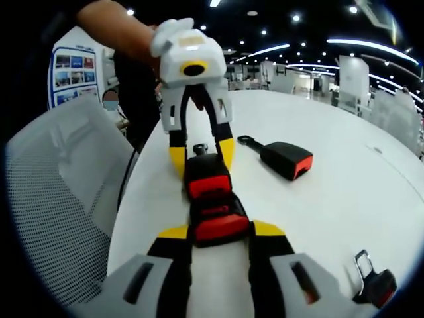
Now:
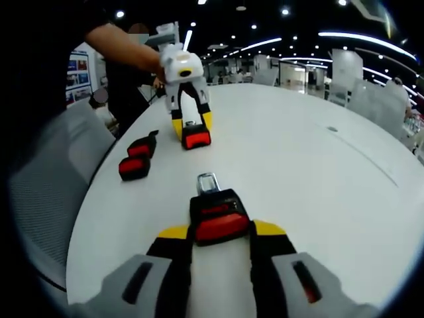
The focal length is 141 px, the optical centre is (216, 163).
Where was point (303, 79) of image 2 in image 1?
[309, 86]
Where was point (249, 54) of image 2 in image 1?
[256, 60]
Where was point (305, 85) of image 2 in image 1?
[311, 92]
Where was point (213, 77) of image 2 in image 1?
hidden
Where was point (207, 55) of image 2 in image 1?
hidden
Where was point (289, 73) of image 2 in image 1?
[294, 80]
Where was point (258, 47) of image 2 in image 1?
[266, 53]
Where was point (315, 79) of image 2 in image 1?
[320, 85]
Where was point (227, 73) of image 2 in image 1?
[233, 79]
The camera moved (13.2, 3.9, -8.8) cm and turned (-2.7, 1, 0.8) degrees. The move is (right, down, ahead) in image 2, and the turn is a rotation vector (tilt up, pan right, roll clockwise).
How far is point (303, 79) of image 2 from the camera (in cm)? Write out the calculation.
Match in image 1: (309, 86)
Lens distortion: too large to triangulate
Depth by eye ≈ 417.6 cm
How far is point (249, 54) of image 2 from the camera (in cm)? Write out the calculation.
Match in image 1: (256, 60)
Lens distortion: too large to triangulate
Depth by eye ≈ 465.3 cm
